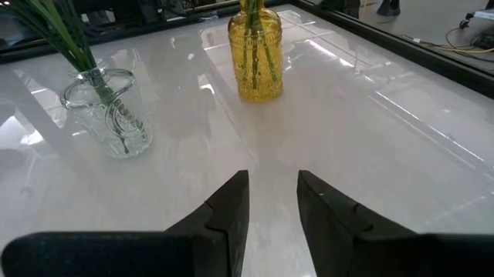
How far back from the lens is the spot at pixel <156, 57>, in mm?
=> The depth is 483 millimeters.
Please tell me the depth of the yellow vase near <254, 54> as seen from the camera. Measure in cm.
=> Close to 29.3 centimeters.
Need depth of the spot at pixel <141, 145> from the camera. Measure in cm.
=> It's roughly 28.2 centimeters from the lens.
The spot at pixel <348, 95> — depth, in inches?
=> Roughly 12.9 inches from the viewpoint.
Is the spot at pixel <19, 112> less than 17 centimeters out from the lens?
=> No.
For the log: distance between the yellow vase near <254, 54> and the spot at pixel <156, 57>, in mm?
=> 274 millimeters or so.
